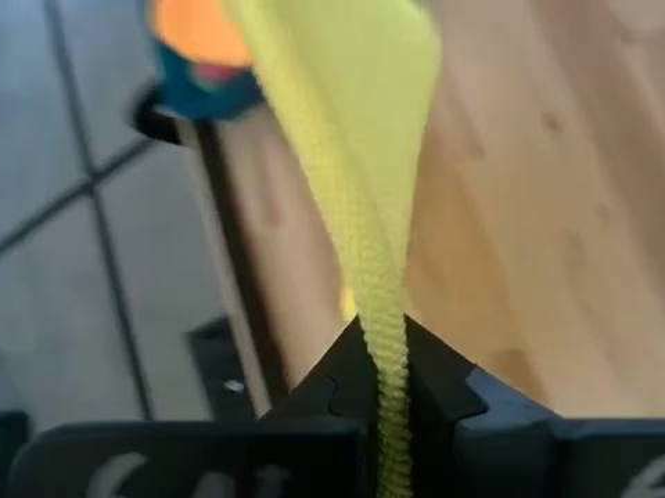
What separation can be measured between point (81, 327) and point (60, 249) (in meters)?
0.368

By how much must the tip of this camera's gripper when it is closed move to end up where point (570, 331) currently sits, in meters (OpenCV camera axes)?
(0.161, 0.040, 0.212)

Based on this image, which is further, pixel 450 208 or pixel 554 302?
pixel 450 208

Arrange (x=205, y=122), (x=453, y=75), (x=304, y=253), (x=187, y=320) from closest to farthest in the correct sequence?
1. (x=453, y=75)
2. (x=304, y=253)
3. (x=205, y=122)
4. (x=187, y=320)

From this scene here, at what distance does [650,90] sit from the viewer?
11.64 inches

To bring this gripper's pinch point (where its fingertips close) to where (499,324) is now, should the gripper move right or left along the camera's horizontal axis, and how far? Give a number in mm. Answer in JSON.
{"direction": "right", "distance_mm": 118}

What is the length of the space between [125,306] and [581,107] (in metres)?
1.833

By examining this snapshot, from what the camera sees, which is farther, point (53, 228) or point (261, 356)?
point (53, 228)

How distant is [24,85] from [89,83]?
51.9 centimetres

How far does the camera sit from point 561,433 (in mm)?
35

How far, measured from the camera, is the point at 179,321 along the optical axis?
1656 mm

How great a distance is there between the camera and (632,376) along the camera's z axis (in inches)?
11.92

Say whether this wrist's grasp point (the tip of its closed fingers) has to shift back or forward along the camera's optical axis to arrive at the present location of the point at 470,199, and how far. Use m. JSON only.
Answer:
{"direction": "forward", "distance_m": 0.245}

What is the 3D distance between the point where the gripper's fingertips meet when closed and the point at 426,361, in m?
0.033

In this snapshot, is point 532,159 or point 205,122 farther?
point 205,122

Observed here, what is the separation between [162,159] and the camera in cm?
168.3

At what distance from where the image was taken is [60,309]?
80.18 inches

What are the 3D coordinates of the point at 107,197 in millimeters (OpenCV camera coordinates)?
(-928, -214, 1852)

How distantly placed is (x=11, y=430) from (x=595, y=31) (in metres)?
2.725

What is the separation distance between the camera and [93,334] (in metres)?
1.921

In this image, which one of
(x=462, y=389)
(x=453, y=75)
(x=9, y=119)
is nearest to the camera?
(x=462, y=389)

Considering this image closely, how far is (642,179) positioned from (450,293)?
155 mm

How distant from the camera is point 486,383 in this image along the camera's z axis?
0.222 ft

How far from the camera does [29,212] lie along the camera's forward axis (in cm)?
214.0

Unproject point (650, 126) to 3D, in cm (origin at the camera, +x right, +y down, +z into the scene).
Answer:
(21.3, -8.2, 29.6)

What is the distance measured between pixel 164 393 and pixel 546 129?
172.1cm

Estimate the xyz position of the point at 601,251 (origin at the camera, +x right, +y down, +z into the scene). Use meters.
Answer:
(0.189, 0.002, 0.311)
